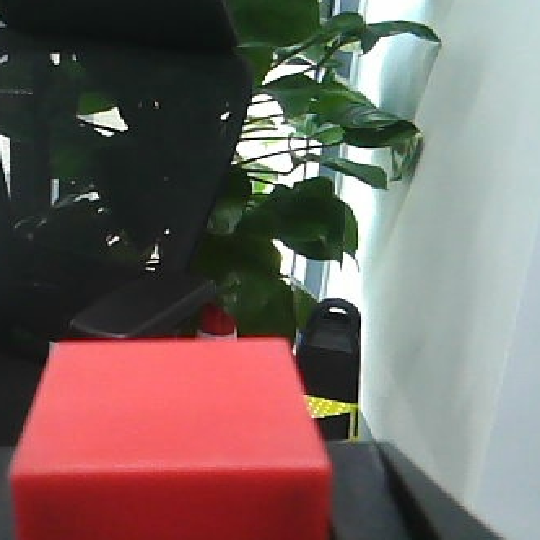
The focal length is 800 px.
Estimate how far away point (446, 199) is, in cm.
138.6
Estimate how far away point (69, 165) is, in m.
1.198
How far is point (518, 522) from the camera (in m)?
1.236
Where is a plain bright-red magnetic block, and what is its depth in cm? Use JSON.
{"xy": [173, 469], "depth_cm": 7.6}
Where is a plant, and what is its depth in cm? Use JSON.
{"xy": [270, 179], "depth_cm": 152.2}
